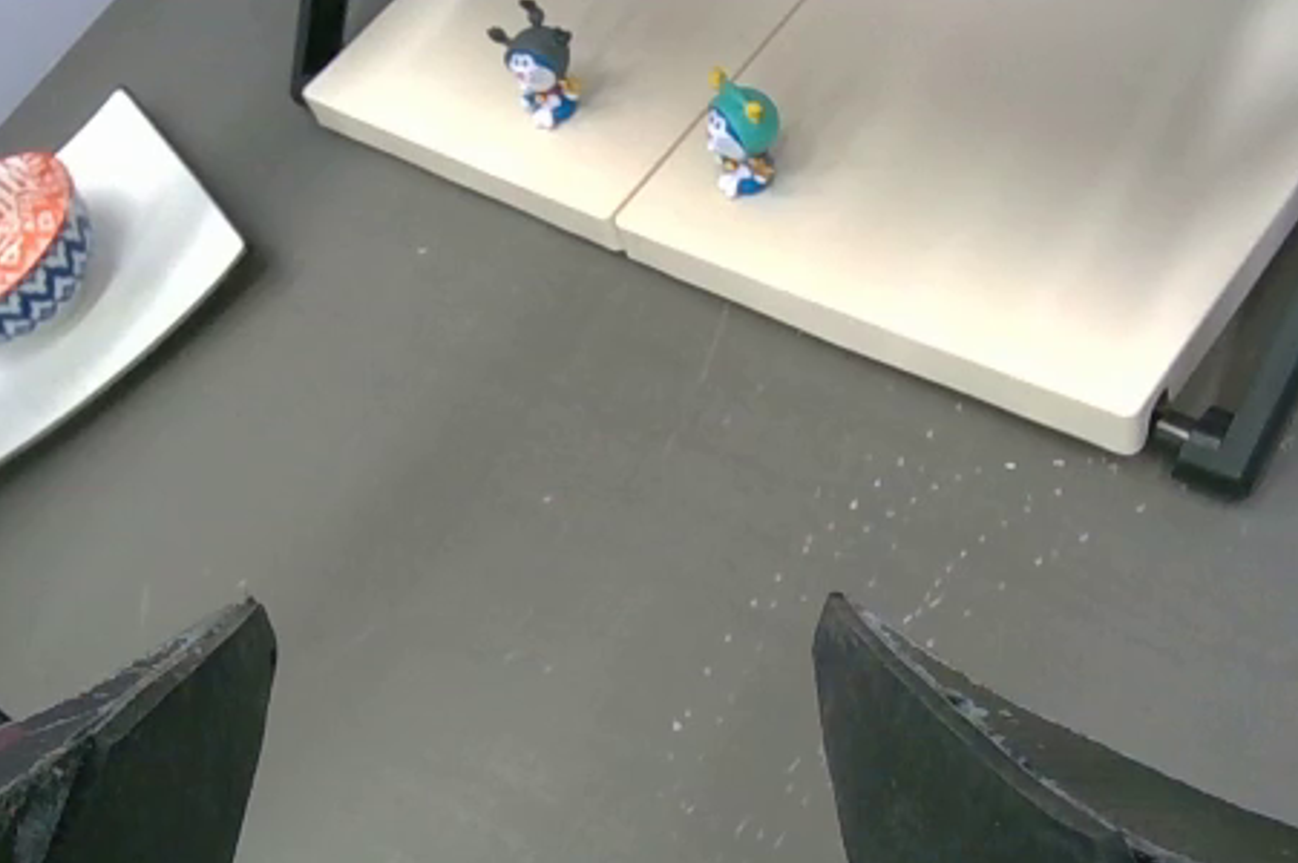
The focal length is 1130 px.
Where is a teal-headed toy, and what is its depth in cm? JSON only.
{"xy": [746, 119], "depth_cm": 43.4}
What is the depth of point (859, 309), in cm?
41.9
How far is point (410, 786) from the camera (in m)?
0.41
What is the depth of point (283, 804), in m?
0.43
